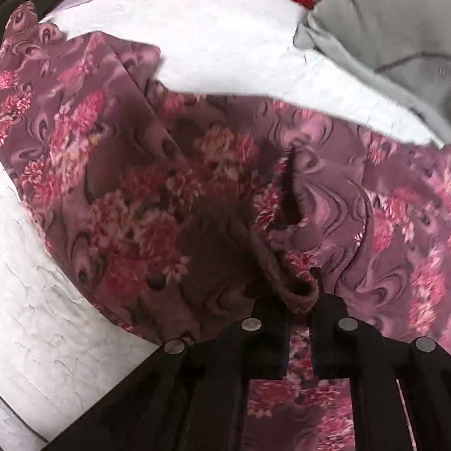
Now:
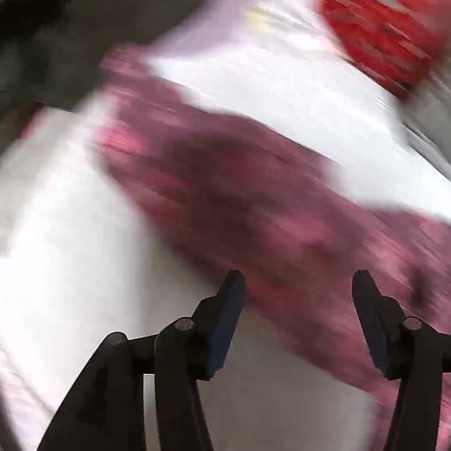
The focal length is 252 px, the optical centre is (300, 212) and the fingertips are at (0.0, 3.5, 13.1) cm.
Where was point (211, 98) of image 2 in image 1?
[85, 30]
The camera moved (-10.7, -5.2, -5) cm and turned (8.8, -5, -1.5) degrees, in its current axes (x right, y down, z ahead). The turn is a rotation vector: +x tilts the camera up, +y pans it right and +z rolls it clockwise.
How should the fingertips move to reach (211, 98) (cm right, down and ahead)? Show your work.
Match in image 1: (85, 30)
Lens distortion: too large to triangulate
Depth by eye ≈ 21.1 cm
Right of the camera ≈ -8.5 cm
Down from the camera ≈ -10.8 cm
Offset = (right, down, depth) - fingertips = (-8.5, -10.8, 21.1) - (0.0, 3.5, 13.1) = (-8.5, -14.3, 8.0) cm
Between the fingers? no
